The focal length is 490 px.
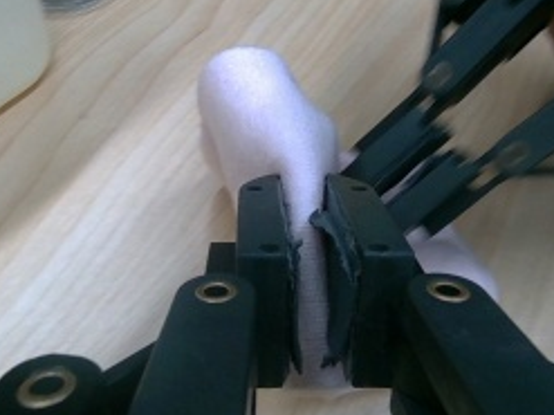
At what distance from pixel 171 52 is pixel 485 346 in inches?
7.15

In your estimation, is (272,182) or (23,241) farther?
(23,241)

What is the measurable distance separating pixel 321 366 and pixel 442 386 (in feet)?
0.120

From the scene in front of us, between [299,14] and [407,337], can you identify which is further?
[299,14]

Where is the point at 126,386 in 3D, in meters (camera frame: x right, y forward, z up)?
(-0.021, 0.068, -0.025)

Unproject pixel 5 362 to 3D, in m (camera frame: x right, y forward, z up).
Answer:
(-0.074, 0.129, -0.042)

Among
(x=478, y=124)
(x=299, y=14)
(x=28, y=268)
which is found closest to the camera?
(x=28, y=268)

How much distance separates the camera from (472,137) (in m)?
0.199

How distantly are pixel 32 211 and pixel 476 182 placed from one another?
5.26 inches

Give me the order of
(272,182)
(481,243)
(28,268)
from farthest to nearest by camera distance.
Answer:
(481,243)
(28,268)
(272,182)

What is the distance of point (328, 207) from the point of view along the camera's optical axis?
0.098 m

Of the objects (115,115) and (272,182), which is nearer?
(272,182)

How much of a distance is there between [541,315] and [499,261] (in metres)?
0.021

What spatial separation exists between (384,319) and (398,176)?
63 mm

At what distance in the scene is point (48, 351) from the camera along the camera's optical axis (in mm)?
132

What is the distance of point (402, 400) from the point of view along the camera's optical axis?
77 mm

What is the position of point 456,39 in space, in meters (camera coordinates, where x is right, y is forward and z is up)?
(0.045, 0.124, 0.042)

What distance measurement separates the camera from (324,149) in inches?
4.03

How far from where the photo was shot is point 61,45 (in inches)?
7.91

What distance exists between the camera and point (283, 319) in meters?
0.081

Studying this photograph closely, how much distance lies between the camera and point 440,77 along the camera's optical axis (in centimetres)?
12.5

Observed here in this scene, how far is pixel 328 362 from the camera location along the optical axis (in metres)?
0.092

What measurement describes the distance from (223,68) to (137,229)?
0.240 feet
